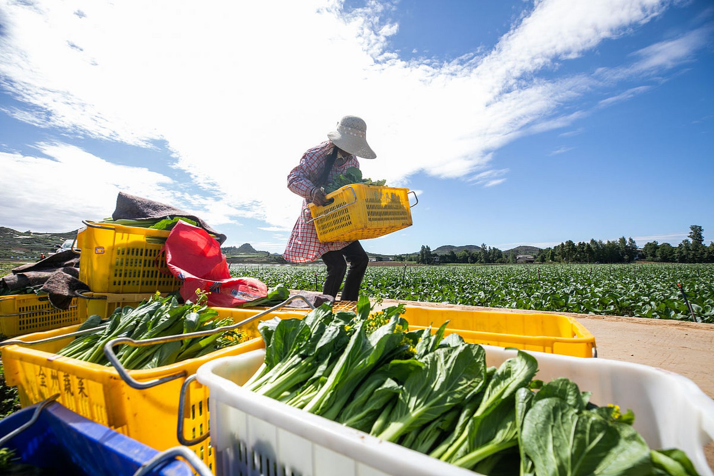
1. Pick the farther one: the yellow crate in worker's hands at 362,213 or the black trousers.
black trousers
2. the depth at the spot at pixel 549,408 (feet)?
1.9
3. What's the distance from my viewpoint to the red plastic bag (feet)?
5.6
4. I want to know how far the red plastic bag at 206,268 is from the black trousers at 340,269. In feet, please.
2.5
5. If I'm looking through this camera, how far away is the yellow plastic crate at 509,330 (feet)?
4.2
